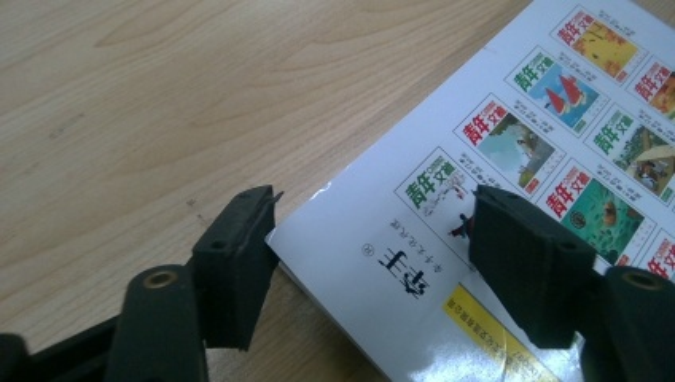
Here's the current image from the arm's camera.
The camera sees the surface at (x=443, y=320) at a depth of 8.7 cm.
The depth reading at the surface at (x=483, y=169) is 10.2 cm.
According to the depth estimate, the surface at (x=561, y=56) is 14.1 cm from the camera.
